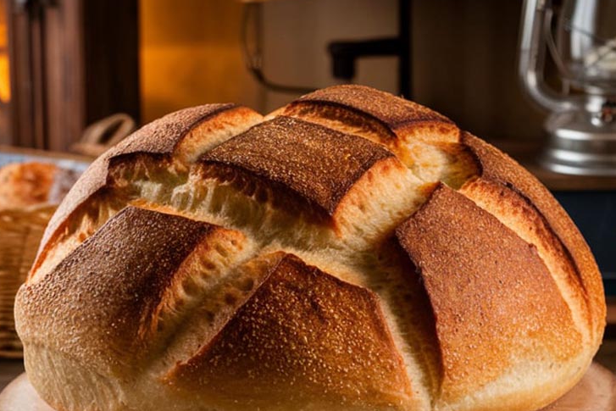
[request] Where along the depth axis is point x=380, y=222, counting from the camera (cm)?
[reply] Its depth is about 97.0 centimetres.
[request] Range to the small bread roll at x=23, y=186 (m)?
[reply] It's 1.287 metres away.
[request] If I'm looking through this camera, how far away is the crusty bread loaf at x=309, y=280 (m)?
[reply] Around 0.935 metres.
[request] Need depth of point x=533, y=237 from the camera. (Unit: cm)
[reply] 100.8 centimetres from the camera.
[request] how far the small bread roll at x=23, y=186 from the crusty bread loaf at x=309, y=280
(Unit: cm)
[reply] Best guess: 39.9 centimetres.
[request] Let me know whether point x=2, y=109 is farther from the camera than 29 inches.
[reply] yes
